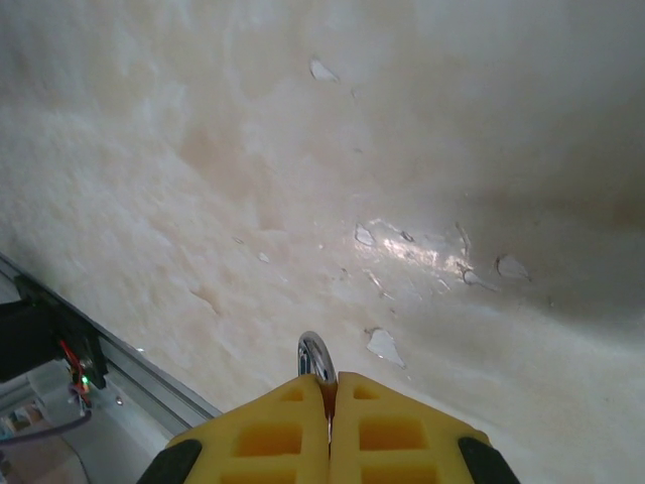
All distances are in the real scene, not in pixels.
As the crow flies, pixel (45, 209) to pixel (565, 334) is 389mm.
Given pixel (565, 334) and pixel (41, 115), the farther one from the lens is pixel (41, 115).
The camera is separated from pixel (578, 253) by 95mm.
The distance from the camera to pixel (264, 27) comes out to 133mm.
